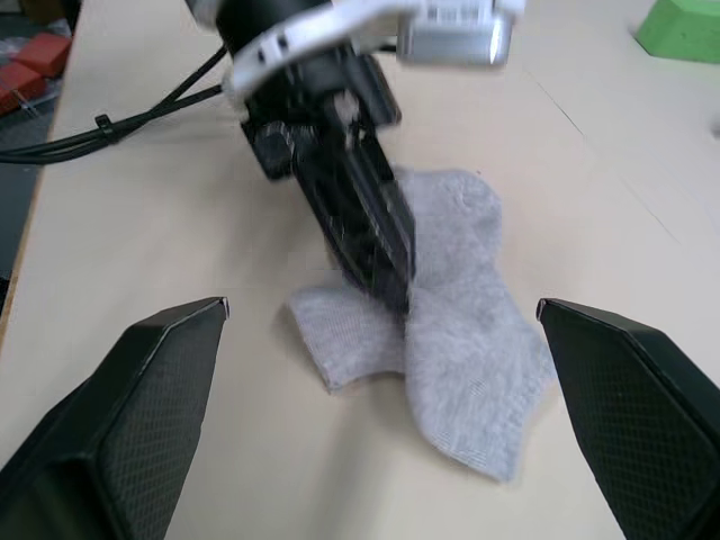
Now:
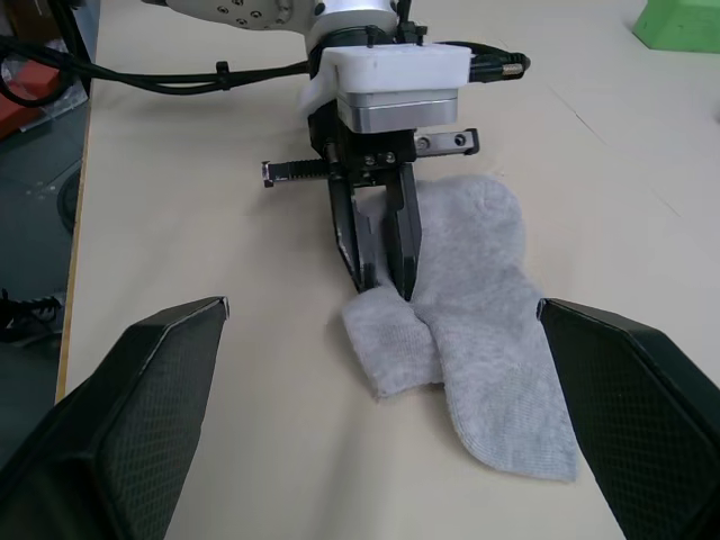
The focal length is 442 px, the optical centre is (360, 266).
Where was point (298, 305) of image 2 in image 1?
[250, 294]
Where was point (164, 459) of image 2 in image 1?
on the gripper
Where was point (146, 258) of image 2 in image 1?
[100, 239]
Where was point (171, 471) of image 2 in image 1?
on the gripper
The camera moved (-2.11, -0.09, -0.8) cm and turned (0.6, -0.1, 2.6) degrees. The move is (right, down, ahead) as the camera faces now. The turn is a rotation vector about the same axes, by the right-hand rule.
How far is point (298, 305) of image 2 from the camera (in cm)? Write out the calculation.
In image 1: (250, 294)
Lens distortion: small
Corrected for the turn = (250, 294) rotated by (-0.6, 0.1, -2.6) degrees = (252, 304)
Shift in x = 252 - 298 = -46 px
Pixels from centre = 252 - 360 = -108 px
Depth = (focal length * move right - pixels from centre * move ahead) / shift = (442 * (-2.11) - (-108) * (-0.8)) / (-46) = (-932.62 - 86.4) / (-46) = -1019.02 / (-46) = 22.2 cm
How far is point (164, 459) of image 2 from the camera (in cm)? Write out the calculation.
In image 1: it moves with the camera, so can't triangulate
Depth by eye: about 6.9 cm
